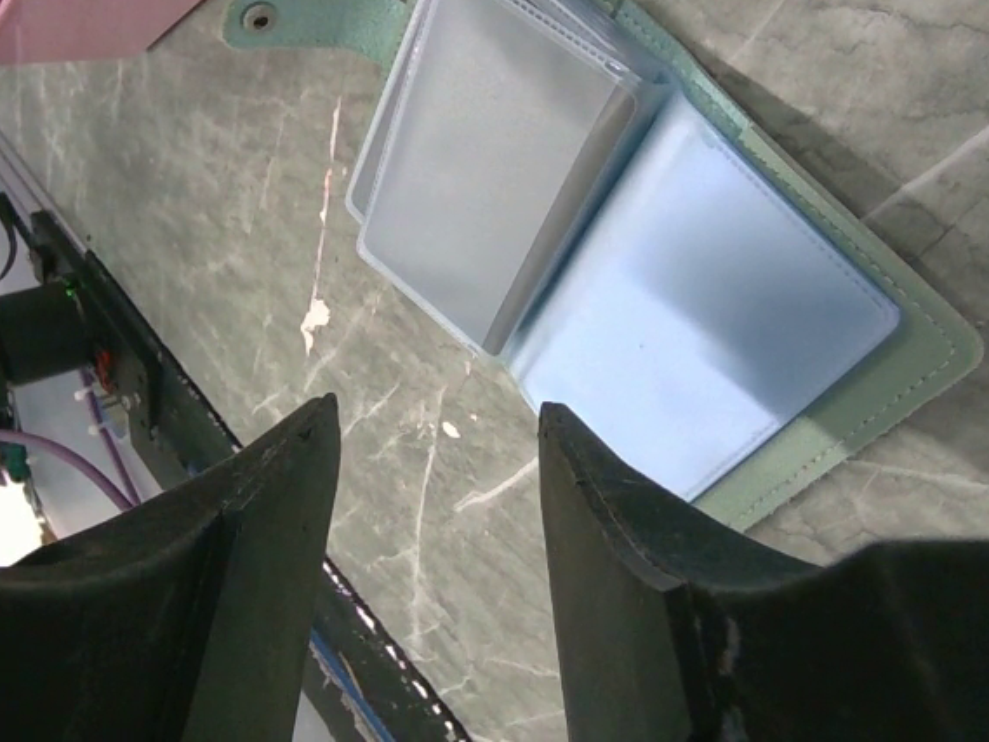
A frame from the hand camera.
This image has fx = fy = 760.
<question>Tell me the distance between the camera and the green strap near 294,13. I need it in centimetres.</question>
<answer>21.3</answer>
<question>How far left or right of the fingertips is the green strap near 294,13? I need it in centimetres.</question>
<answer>4.3 left</answer>
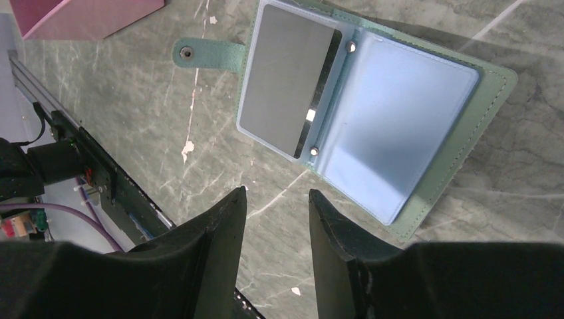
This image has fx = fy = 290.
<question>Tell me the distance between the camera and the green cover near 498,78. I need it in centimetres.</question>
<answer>11.8</answer>
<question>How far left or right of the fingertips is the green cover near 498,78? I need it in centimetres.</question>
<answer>9.3 right</answer>
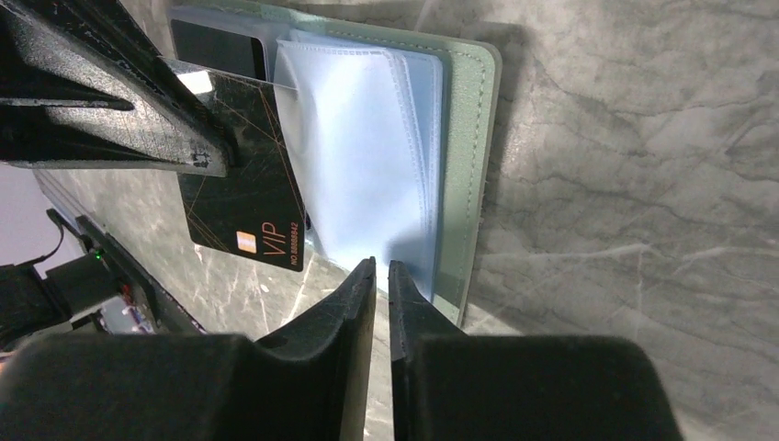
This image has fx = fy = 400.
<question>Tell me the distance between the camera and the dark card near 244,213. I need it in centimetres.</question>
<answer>16.6</answer>
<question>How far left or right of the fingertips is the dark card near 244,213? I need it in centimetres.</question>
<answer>5.8 left</answer>
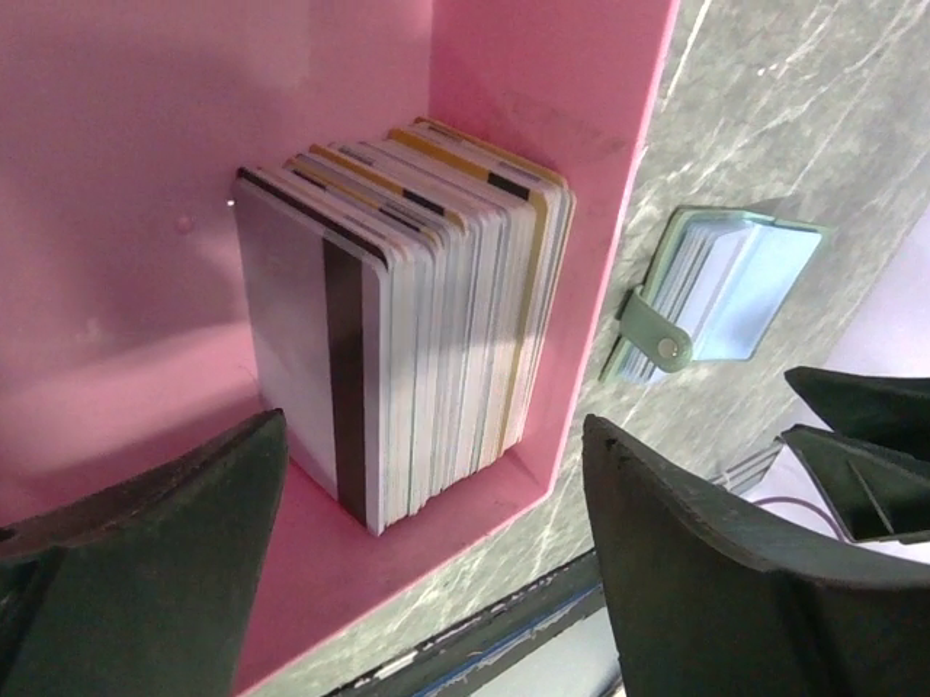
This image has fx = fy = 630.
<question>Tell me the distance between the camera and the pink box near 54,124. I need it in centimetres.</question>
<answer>11.8</answer>
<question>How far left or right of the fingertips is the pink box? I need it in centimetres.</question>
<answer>7.1 left</answer>
